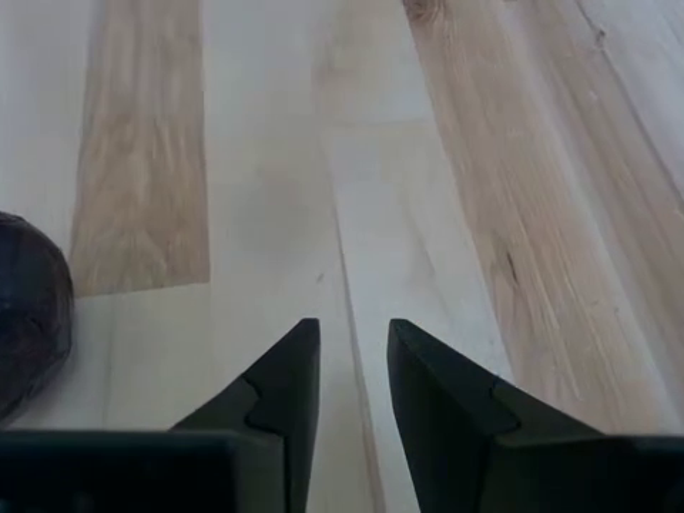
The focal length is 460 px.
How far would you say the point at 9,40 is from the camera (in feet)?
0.611

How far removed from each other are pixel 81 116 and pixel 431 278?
0.469ft

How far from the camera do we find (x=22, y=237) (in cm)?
10.9

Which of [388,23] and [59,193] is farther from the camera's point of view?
[388,23]

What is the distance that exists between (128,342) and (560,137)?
0.167m

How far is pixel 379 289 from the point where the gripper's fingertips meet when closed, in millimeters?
42

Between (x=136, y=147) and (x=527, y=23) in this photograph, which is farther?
(x=527, y=23)

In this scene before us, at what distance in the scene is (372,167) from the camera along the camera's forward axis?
0.168 metres

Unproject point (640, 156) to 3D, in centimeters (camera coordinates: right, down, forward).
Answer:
(10.8, -3.7, 17.6)

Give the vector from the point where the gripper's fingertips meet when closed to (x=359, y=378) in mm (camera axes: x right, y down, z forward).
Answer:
(1, 16, 28)

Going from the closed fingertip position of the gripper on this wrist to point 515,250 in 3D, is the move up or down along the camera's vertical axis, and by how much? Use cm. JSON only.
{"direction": "up", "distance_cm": 2.2}

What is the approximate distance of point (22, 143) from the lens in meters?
0.165

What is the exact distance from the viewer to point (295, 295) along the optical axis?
0.147 metres

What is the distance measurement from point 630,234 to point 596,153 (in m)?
0.033

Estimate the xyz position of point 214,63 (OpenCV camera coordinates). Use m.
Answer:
(-0.052, -0.078, 0.185)

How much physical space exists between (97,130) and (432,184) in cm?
12.6

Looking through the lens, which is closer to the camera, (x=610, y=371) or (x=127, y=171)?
(x=610, y=371)

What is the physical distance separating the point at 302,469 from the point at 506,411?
0.111 feet

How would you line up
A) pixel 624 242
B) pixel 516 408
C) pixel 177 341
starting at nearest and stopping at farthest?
1. pixel 516 408
2. pixel 177 341
3. pixel 624 242

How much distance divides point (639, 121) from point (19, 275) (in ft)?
0.691

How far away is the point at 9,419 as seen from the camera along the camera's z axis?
114 mm

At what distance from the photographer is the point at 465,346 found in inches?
5.63

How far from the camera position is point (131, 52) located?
7.33 inches

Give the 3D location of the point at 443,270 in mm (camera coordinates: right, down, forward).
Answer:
(33, 4, 153)

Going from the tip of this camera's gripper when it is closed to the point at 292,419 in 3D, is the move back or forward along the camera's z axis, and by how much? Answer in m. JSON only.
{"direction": "back", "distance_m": 0.046}

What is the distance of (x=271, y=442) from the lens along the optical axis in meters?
0.052

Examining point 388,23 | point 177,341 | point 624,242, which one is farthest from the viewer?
point 388,23
